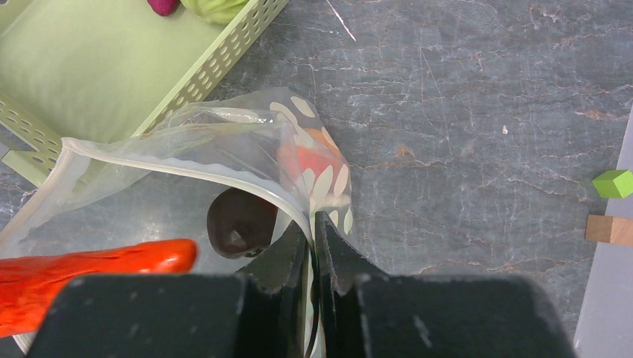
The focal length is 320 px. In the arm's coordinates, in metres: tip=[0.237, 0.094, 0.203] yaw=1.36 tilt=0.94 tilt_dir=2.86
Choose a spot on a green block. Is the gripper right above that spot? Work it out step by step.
Green block: at (613, 182)
Where the gripper would land: (296, 205)
Error right in the picture ~ 0.351 m
Error up in the picture ~ 0.023 m
Picture right, in the arm's axes = (cos(yaw), sin(yaw)) = (cos(1.36), sin(1.36)) = (0.209, 0.978)
Picture up, in the arm's axes = (-sin(yaw), cos(yaw)) = (-0.978, 0.209)
Move = error right * picture right + error up * picture up = 0.351 * (0.209, 0.978) + 0.023 * (-0.978, 0.209) = (0.051, 0.348) m
Goal = tip + move = (0.237, 0.094) + (0.051, 0.348) = (0.288, 0.442) m
Length of the move = sqrt(0.051**2 + 0.348**2) = 0.352 m
Lined up (within 0.02 m)? 0.352 >= 0.02, so no
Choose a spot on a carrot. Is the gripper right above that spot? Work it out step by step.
Carrot: at (36, 276)
Where the gripper would land: (296, 205)
Error right in the picture ~ -0.091 m
Error up in the picture ~ -0.016 m
Picture right, in the arm's axes = (cos(yaw), sin(yaw)) = (cos(1.36), sin(1.36)) = (0.209, 0.978)
Picture up, in the arm's axes = (-sin(yaw), cos(yaw)) = (-0.978, 0.209)
Move = error right * picture right + error up * picture up = -0.091 * (0.209, 0.978) + (-0.016) * (-0.978, 0.209) = (-0.003, -0.092) m
Goal = tip + move = (0.237, 0.094) + (-0.003, -0.092) = (0.234, 0.002) m
Length of the move = sqrt((-0.003)**2 + (-0.092)**2) = 0.092 m
Lined up (within 0.02 m)? 0.092 >= 0.02, so no
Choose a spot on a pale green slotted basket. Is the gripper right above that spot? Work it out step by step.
Pale green slotted basket: at (106, 63)
Where the gripper would land: (296, 205)
Error right in the picture ~ -0.193 m
Error up in the picture ~ 0.144 m
Picture right, in the arm's axes = (cos(yaw), sin(yaw)) = (cos(1.36), sin(1.36)) = (0.209, 0.978)
Picture up, in the arm's axes = (-sin(yaw), cos(yaw)) = (-0.978, 0.209)
Move = error right * picture right + error up * picture up = -0.193 * (0.209, 0.978) + 0.144 * (-0.978, 0.209) = (-0.181, -0.159) m
Goal = tip + move = (0.237, 0.094) + (-0.181, -0.159) = (0.056, -0.065) m
Length of the move = sqrt((-0.181)**2 + (-0.159)**2) = 0.241 m
Lined up (within 0.02 m)? 0.241 >= 0.02, so no
